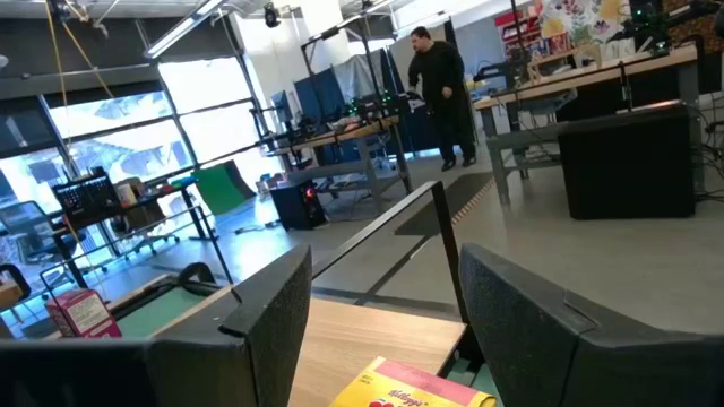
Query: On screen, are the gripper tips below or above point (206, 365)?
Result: In the image, the gripper tips are above point (206, 365).
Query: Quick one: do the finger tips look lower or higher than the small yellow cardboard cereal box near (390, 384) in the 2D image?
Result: The finger tips are higher in the 2D image.
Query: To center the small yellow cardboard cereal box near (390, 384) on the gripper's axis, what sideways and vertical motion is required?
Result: Shift 0.5 centimetres to the right and 9.9 centimetres down.
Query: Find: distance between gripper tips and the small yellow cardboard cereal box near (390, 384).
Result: Estimated at 11.1 centimetres.
